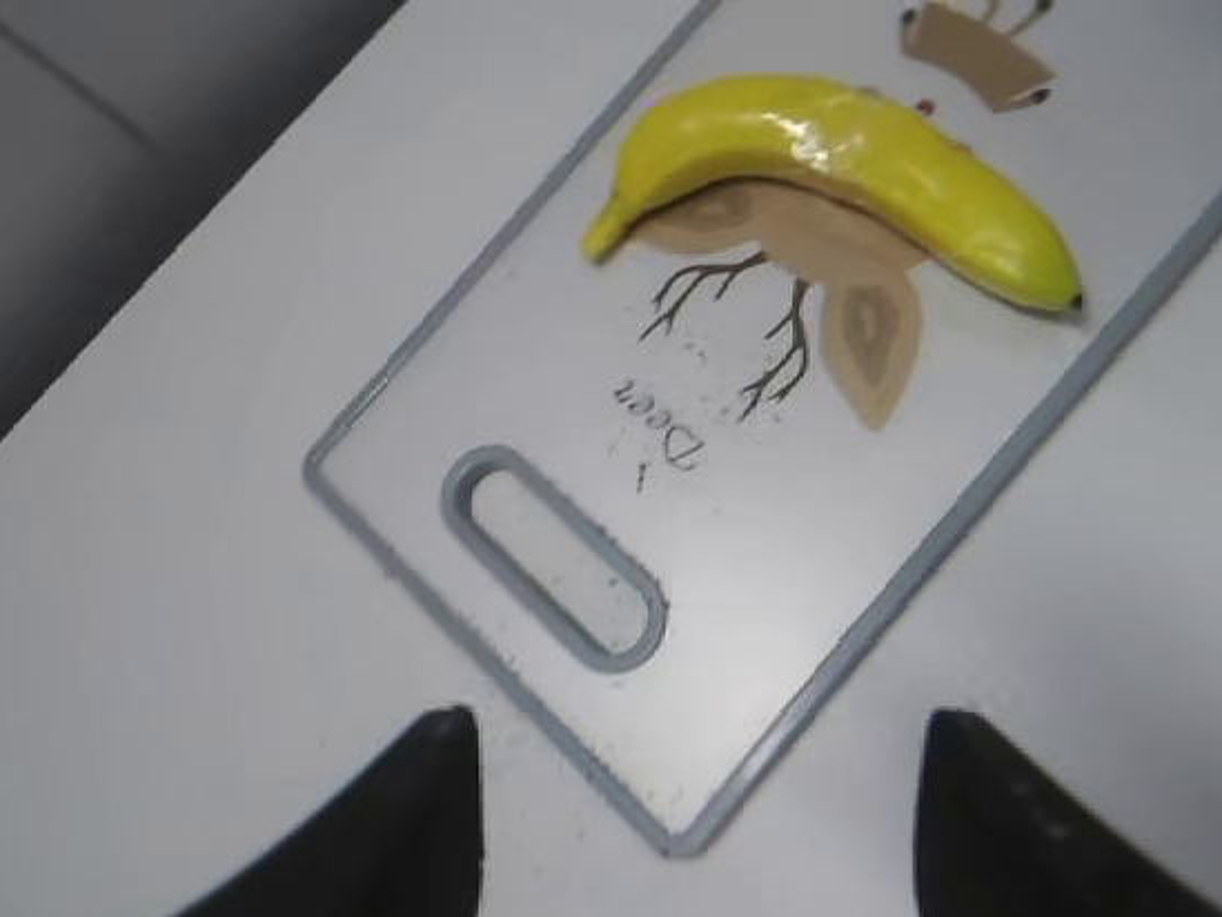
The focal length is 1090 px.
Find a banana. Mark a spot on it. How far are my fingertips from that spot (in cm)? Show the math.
Where the fingertips would meet: at (696, 798), depth ≈ 12.0 cm
Banana: at (822, 134), depth ≈ 37.5 cm
Forward = object depth - fingertip depth = 37.5 - 12.0 = 25.5 cm
Right of the fingertips ≈ 4.8 cm
Down from the fingertips ≈ -15.9 cm
Straight-line distance = sqrt(forward^2 + right^2 + down^2) = sqrt(25.5^2 + 4.8^2 + (-15.9)^2) = 30.4 cm
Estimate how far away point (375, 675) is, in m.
0.425
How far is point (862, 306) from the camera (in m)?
0.393
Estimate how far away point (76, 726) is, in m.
0.460
